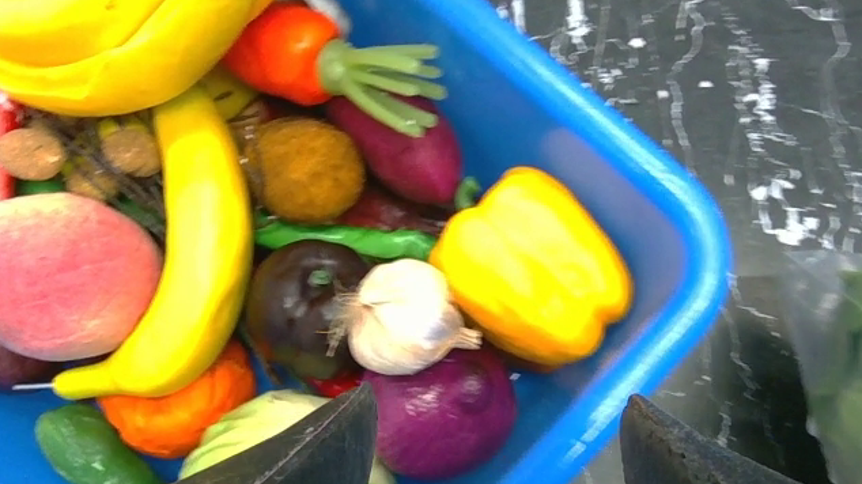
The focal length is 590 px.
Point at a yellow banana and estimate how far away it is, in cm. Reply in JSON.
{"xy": [171, 348], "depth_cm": 25.0}
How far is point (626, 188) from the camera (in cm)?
22.6
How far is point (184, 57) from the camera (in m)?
0.208
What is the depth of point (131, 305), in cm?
24.7
